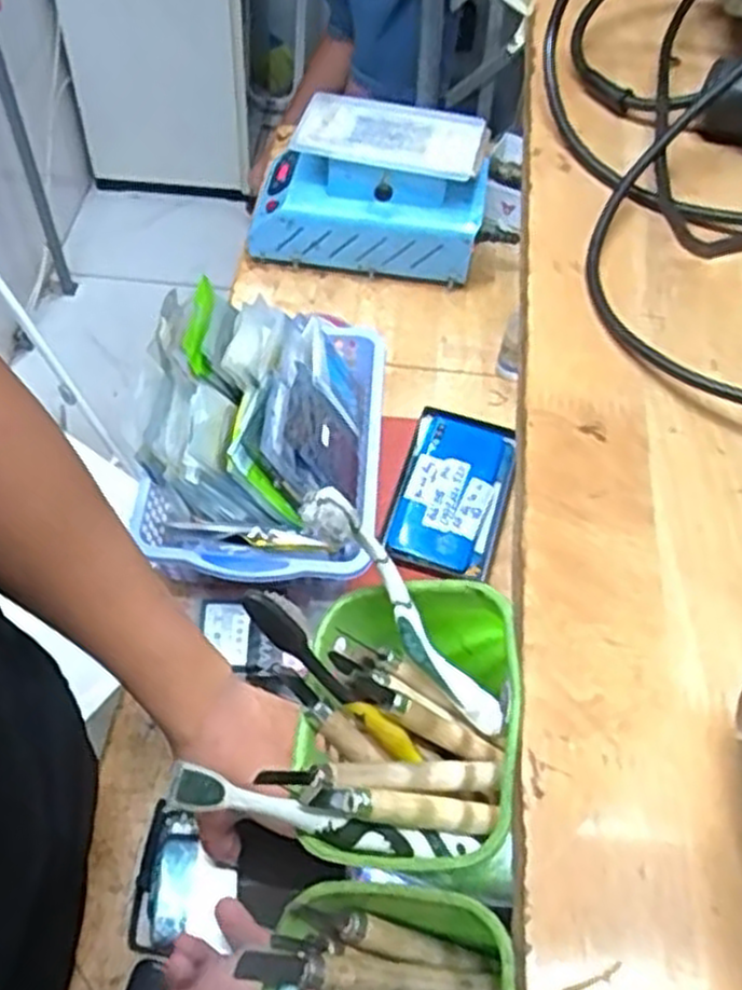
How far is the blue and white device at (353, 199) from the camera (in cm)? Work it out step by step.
Edge pixels: (260, 187), (484, 216)
True size ≈ 25.0 cm
Size in pixels = √((484 − 260)² + (216 − 187)²) = 226 px
Focal length ≈ 860 px
Distance from the camera = focal length × true size / size in pixels = 860 × 25.0 / 226 = 95.1 cm
